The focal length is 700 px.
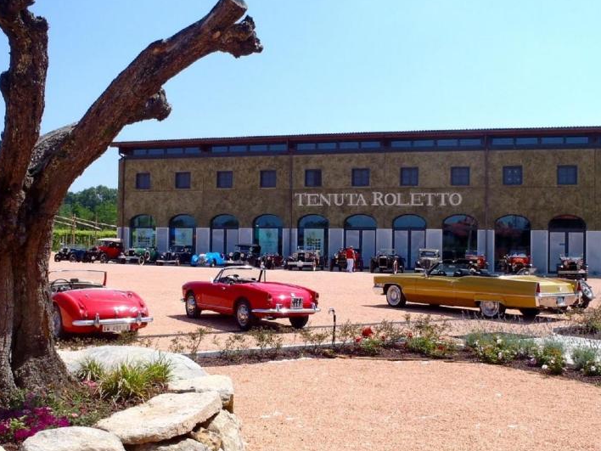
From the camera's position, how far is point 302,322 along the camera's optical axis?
13207 mm

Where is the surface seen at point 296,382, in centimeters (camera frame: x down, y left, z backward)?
(179, 4, -797)

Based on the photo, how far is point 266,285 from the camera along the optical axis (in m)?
13.0

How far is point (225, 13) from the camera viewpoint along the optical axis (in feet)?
15.1

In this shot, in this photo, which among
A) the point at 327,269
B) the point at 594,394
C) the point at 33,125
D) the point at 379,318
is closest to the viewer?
the point at 33,125

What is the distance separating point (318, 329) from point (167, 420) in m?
8.54

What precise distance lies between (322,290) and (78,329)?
42.4 feet

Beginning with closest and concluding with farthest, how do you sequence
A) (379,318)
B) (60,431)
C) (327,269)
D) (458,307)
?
(60,431)
(379,318)
(458,307)
(327,269)

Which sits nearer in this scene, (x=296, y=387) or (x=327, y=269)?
(x=296, y=387)

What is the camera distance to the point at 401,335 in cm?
1086

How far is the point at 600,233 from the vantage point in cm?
3708

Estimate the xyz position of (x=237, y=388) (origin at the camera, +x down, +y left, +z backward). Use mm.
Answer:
(1765, 683, -7593)

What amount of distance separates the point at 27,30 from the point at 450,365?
6661mm

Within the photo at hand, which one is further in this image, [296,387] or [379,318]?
[379,318]

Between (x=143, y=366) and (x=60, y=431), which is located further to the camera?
(x=143, y=366)

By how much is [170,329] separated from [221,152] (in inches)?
1269

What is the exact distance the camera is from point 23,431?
3.99 metres

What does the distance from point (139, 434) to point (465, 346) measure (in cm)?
725

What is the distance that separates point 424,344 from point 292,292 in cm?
335

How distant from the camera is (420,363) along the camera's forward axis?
9.26 m

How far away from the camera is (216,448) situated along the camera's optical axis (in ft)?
15.0

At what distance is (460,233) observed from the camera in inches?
1542

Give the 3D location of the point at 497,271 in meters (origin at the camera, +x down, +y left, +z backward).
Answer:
(2.53, -10.90, -38.38)
